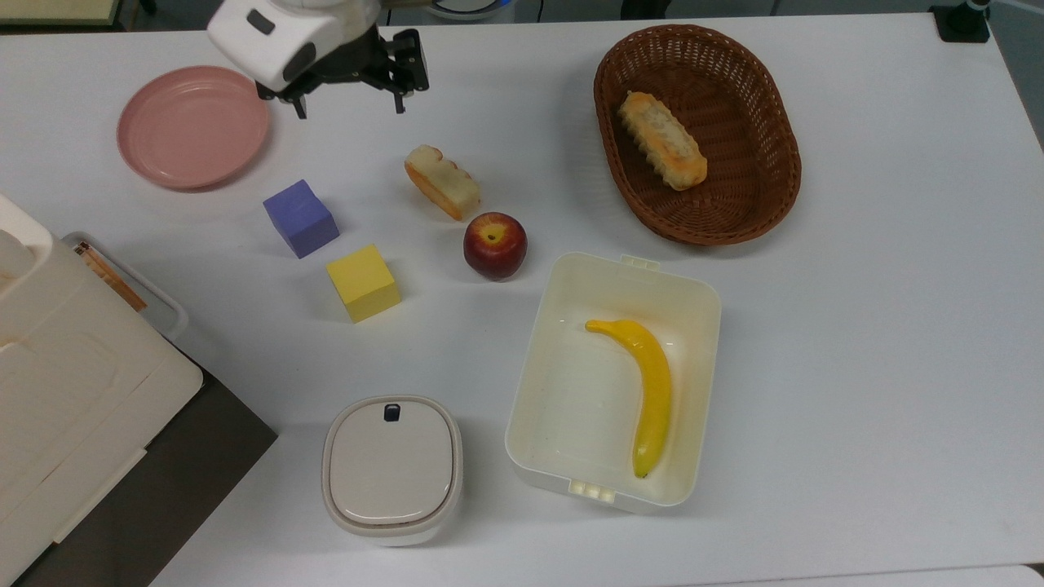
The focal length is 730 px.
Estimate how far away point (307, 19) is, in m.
0.50
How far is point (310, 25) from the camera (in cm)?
50.0
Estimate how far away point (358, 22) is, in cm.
52.7
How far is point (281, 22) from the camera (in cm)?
50.0
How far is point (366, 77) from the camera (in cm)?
63.0
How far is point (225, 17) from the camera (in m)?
0.50
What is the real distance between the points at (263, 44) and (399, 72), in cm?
18.5
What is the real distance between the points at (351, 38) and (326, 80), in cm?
9.6
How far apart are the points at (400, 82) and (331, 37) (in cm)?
15.3
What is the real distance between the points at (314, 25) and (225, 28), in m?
0.06
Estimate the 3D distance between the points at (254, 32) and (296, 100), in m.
0.17
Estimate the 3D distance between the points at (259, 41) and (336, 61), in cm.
7.7
